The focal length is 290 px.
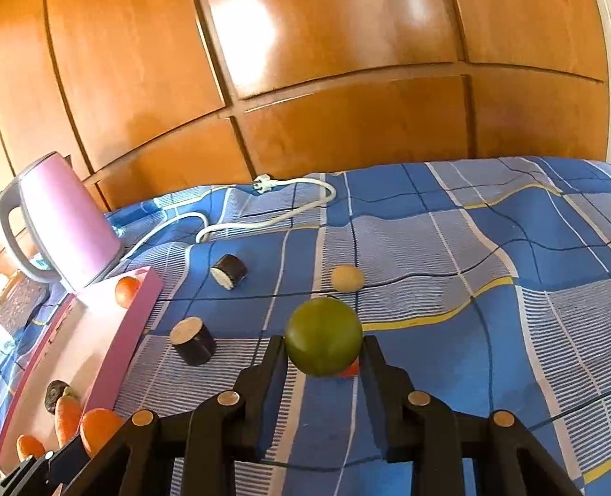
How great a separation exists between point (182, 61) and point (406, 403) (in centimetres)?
54.0

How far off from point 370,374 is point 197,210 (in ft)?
1.548

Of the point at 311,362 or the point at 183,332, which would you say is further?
the point at 183,332

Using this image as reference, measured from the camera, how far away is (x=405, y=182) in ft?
1.241

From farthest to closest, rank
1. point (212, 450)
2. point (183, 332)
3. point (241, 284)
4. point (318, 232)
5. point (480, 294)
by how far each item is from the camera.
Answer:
point (318, 232) → point (241, 284) → point (183, 332) → point (480, 294) → point (212, 450)

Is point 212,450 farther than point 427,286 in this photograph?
No

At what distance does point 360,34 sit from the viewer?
346 mm

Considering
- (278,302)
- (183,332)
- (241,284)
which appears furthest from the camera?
(241,284)

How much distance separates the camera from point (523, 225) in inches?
8.58

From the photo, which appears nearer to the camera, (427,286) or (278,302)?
(427,286)

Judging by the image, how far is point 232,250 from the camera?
33.7 cm

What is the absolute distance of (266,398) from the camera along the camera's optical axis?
0.256ft

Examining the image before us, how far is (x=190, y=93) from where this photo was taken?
1.378 ft

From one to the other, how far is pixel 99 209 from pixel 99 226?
37mm

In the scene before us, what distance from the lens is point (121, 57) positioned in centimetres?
37.1

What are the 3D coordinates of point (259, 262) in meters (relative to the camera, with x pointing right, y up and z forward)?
(-0.051, -0.016, 0.314)

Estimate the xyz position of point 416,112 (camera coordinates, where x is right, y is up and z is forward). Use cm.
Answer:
(17.6, 22.2, 40.6)

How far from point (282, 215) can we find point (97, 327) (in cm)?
28.5

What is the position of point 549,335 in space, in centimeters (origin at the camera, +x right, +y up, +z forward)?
(17.3, -6.0, 14.4)

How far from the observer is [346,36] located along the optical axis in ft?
1.149

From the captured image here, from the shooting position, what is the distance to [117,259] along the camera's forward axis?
0.429 metres

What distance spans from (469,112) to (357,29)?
8.91 inches

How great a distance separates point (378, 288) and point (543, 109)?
0.479 m
